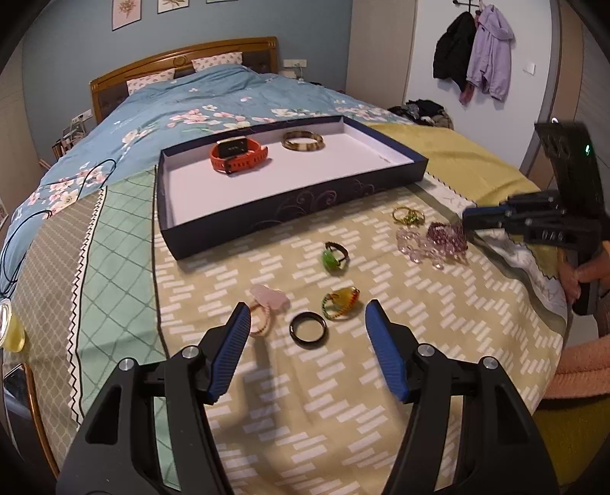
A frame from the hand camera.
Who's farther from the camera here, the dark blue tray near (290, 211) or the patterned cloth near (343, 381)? the dark blue tray
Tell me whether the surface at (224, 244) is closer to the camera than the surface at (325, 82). yep
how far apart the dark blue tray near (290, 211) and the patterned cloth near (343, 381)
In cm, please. 13.8 cm
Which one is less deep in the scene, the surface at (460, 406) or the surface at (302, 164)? the surface at (460, 406)
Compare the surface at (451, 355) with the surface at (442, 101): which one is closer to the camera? the surface at (451, 355)
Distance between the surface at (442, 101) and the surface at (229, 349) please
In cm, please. 204.3 cm
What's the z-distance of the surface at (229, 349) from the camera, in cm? 8.3 cm
